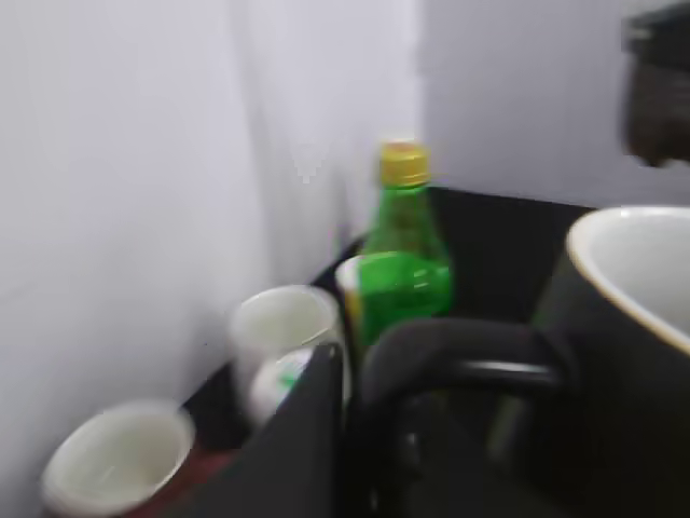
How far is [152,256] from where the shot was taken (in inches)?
16.09

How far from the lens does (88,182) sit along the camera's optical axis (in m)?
0.349

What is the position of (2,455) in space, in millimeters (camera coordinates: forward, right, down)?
(318, -204, 128)

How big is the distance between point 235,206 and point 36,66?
0.213 metres

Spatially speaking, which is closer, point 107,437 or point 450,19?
point 107,437

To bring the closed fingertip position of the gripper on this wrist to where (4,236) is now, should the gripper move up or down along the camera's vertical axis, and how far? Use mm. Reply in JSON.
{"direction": "up", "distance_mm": 38}

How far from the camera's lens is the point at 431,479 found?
0.223 feet

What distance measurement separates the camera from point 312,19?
560 mm

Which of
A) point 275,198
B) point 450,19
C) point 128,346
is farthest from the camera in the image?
point 450,19

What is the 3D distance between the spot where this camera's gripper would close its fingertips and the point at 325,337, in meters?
0.295

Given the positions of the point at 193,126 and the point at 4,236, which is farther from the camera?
the point at 193,126

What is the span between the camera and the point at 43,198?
322 mm

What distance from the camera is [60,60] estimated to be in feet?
1.051

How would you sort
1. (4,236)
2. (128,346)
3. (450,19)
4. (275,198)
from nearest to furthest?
(4,236), (128,346), (275,198), (450,19)

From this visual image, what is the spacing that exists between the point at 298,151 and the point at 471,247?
0.267 m

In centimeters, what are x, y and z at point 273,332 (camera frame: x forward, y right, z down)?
(43.5, -5.9, 7.5)

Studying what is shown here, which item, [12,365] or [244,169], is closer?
[12,365]

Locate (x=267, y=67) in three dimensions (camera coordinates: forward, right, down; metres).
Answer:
(0.508, -0.074, -0.166)

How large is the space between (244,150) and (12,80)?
0.218 m

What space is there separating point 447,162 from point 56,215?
0.629 m

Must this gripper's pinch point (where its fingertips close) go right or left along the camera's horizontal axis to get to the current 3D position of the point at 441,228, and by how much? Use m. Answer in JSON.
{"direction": "right", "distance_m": 0.133}

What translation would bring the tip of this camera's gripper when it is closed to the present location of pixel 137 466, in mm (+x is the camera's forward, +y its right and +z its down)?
(205, -129, 102)

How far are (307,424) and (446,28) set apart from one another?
0.767 meters

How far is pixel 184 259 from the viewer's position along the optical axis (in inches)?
17.37

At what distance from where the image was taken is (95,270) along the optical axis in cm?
36.2

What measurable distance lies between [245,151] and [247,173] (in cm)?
2.0

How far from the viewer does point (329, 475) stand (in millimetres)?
71
